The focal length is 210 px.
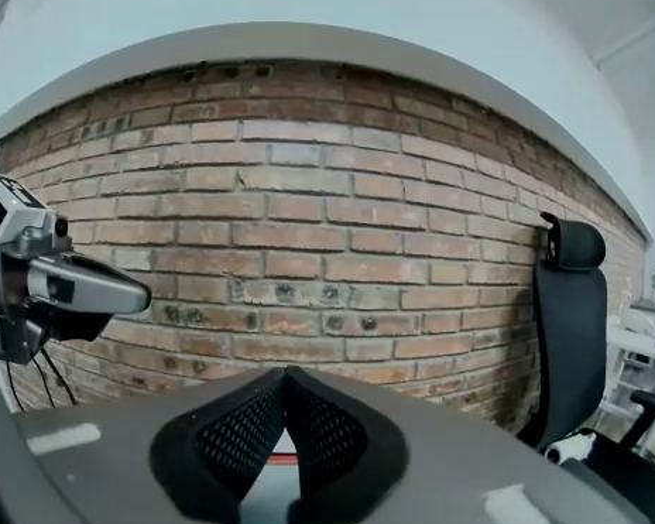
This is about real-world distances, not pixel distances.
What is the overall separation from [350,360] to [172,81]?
32.71 inches

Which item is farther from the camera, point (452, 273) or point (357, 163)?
point (452, 273)

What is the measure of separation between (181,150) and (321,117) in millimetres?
329

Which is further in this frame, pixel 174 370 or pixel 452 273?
pixel 452 273

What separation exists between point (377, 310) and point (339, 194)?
265 millimetres

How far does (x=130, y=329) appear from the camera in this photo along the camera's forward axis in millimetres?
354

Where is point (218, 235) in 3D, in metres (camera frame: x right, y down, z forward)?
(-0.224, -0.057, 0.399)

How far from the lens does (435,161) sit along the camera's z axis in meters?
0.497

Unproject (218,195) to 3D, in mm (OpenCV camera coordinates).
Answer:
(-226, -143, 398)

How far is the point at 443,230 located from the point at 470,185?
165 millimetres

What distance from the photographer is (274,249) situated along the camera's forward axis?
426mm

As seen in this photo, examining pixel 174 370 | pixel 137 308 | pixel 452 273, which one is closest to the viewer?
pixel 137 308

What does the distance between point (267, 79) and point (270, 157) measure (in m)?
0.220

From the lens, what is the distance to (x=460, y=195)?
0.512 m

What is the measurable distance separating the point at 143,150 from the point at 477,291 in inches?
36.06

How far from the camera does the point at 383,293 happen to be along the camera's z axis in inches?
18.49

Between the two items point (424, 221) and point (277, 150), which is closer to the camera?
point (277, 150)

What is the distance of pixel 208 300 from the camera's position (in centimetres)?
39.5

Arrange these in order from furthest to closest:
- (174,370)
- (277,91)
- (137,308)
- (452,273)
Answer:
(452,273) → (277,91) → (174,370) → (137,308)

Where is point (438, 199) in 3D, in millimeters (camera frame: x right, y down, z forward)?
(273, -150, 497)

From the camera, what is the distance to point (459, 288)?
512 millimetres

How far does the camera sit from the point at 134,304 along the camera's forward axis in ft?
0.452

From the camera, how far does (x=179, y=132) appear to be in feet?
1.230
